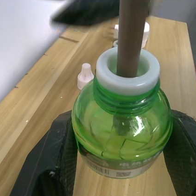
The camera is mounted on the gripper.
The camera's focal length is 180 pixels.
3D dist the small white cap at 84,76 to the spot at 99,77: 215 mm
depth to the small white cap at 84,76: 274 mm
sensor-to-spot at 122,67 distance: 61 mm
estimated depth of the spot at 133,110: 63 mm
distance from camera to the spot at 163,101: 72 mm
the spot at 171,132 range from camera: 75 mm
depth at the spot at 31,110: 247 mm
